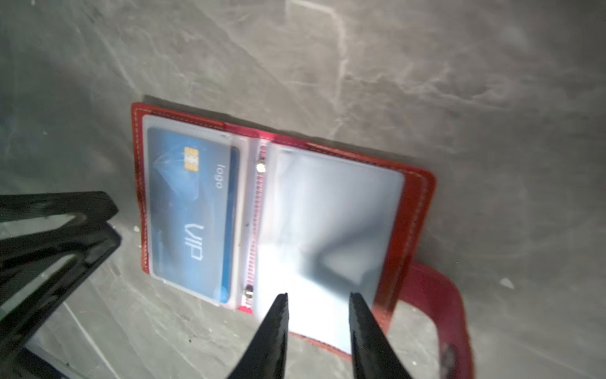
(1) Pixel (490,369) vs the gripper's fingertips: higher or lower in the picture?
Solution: lower
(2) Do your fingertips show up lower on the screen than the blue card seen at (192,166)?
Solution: yes
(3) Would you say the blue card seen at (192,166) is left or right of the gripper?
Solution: left
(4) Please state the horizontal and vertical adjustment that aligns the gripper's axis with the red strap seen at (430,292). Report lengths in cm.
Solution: 5.4 centimeters right, 0.0 centimeters up
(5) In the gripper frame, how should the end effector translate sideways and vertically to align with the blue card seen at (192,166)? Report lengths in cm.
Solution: 6.4 centimeters left, 4.4 centimeters up
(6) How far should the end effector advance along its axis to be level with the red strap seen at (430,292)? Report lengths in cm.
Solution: roughly 0.5 centimeters
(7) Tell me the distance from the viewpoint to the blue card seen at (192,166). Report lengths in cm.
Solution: roughly 11.2 centimeters
